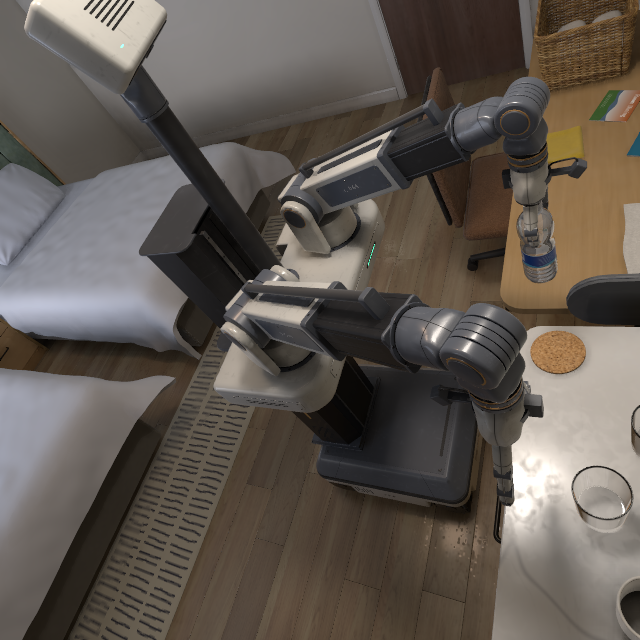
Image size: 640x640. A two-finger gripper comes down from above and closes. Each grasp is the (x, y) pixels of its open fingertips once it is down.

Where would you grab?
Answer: [[569, 502], [634, 516]]

